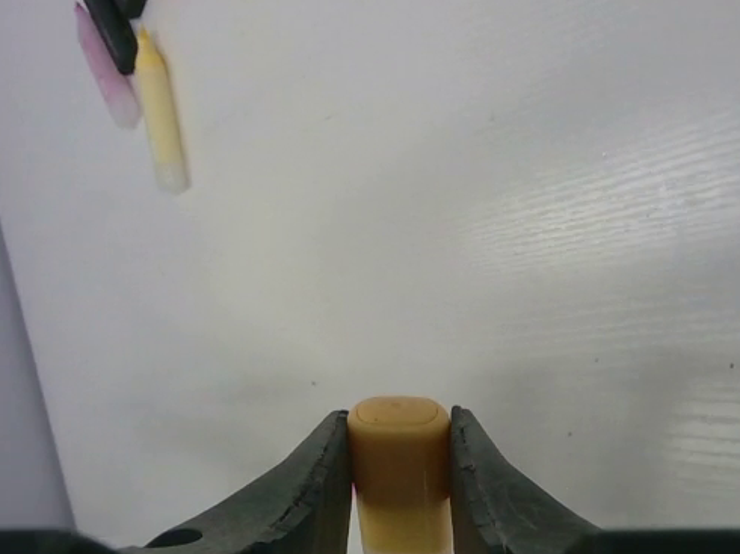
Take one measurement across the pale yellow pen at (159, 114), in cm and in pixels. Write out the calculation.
True size ≈ 10.4 cm
Endpoints: (142, 29), (175, 191)
Apparent size = √((175 - 142)² + (191 - 29)²) = 165 px
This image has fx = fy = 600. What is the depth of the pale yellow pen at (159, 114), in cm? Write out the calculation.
Depth = focal length × true size / apparent size = 600 × 10.4 / 165 = 37.8 cm
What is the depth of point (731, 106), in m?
0.18
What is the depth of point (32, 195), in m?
0.57
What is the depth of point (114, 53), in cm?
39.5
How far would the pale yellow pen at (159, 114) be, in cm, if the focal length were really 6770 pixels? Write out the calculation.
Depth = focal length × true size / apparent size = 6770 × 10.4 / 165 = 426.7 cm
